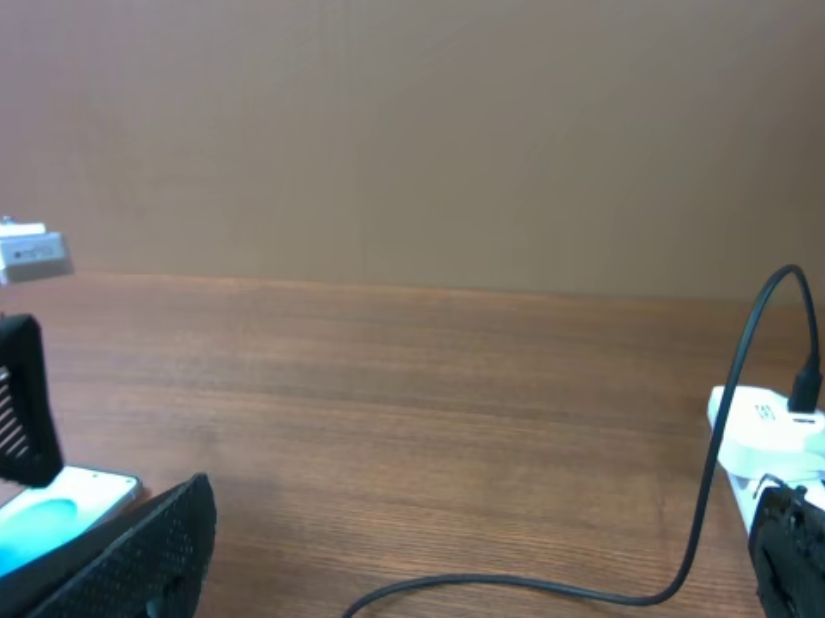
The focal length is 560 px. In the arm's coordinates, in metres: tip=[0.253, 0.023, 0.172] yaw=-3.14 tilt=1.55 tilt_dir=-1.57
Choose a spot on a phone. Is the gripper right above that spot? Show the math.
Phone: at (40, 521)
Where the gripper would land: below the image
Error right in the image ≈ -0.259 m
Error up in the image ≈ 0.165 m
Image right, in the arm's axes = (cos(yaw), sin(yaw)) = (cos(-3.14), sin(-3.14)) = (-1.000, -0.002)
Image up, in the arm's axes = (-sin(yaw), cos(yaw)) = (0.002, -1.000)
Move = error right · image right + error up · image up = -0.259 · (-1.000, -0.002) + 0.165 · (0.002, -1.000) = (0.259, -0.164) m
Goal = tip + move = (0.253, 0.023) + (0.259, -0.164) = (0.512, -0.141) m
Distance to move = √(0.259² + (-0.164)²) = 0.307 m
Lined up (within 0.02 m)? 0.307 ≥ 0.02, so no
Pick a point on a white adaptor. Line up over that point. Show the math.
White adaptor: at (782, 445)
Where the gripper would land: below the image
Error right in the image ≈ 0.171 m
Error up in the image ≈ 0.183 m
Image right, in the arm's axes = (cos(yaw), sin(yaw)) = (cos(-3.14), sin(-3.14)) = (-1.000, -0.002)
Image up, in the arm's axes = (-sin(yaw), cos(yaw)) = (0.002, -1.000)
Move = error right · image right + error up · image up = 0.171 · (-1.000, -0.002) + 0.183 · (0.002, -1.000) = (-0.171, -0.183) m
Goal = tip + move = (0.253, 0.023) + (-0.171, -0.183) = (0.082, -0.160) m
Distance to move = √((-0.171)² + (-0.183)²) = 0.250 m
Lined up before moving (within 0.02 m)? 0.250 ≥ 0.02, so no
